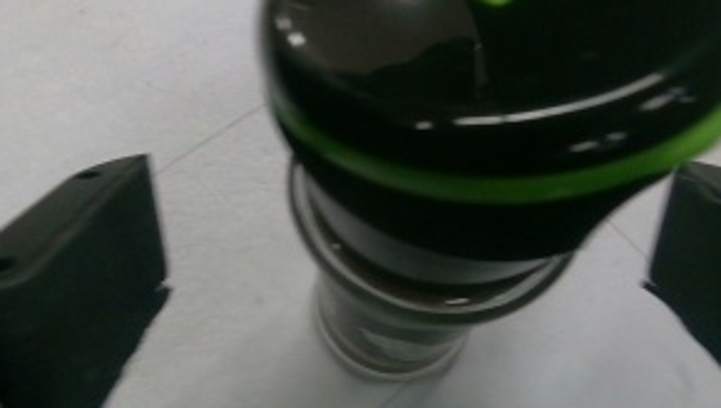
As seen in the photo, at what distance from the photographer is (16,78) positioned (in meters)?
0.171

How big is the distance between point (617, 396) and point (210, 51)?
0.158 metres

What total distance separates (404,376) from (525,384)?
32mm

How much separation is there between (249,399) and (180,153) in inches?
2.94

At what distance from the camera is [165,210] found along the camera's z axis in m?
0.154

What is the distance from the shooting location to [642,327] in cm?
14.3

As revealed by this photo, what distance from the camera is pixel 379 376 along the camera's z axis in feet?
0.444

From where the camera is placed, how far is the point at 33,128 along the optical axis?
164 mm

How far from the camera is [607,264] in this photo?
150 millimetres

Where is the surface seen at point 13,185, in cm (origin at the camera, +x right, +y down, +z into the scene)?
(-9.9, -0.5, 15.6)

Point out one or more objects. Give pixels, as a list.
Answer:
- bottle (446, 182)

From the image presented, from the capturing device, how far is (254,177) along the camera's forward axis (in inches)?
6.26

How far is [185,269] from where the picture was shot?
0.481 feet

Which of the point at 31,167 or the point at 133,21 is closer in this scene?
the point at 31,167

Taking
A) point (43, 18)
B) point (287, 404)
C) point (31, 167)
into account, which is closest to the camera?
point (287, 404)

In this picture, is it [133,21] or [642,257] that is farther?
[133,21]

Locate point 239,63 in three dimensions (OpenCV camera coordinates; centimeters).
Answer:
(-3.9, -4.5, 17.7)

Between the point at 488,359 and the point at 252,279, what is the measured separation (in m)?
0.066
